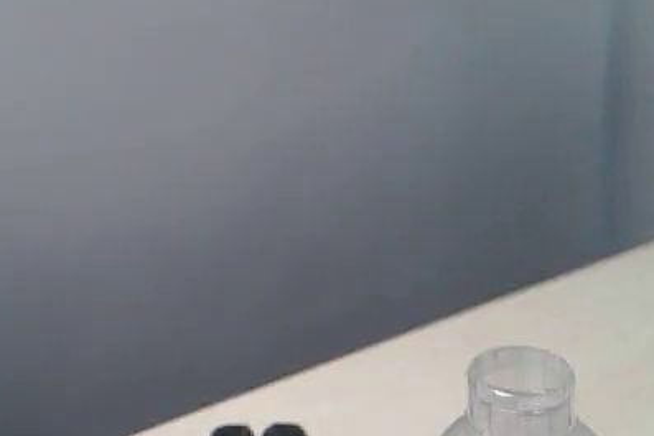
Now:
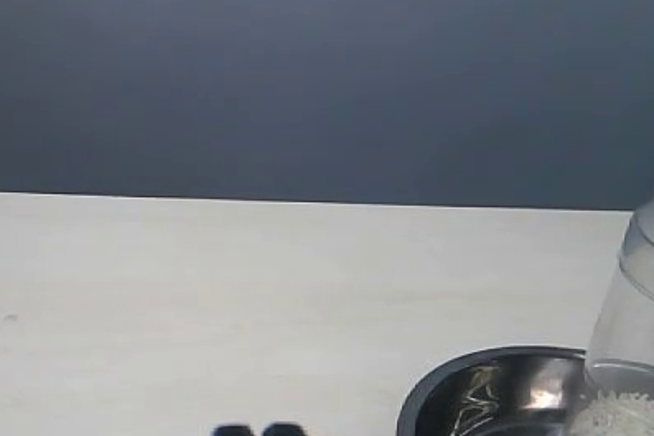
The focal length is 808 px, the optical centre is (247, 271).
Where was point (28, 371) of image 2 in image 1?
out of view
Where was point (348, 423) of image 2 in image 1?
out of view
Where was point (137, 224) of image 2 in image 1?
out of view
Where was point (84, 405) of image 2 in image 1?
out of view
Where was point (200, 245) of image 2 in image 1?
out of view
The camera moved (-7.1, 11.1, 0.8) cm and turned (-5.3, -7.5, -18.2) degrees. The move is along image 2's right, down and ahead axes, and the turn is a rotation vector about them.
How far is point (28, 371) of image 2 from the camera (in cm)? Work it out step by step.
In image 1: out of view, so can't triangulate
Depth ≈ 45.6 cm
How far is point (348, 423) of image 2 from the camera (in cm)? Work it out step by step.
In image 1: out of view, so can't triangulate
Depth ≈ 44.5 cm
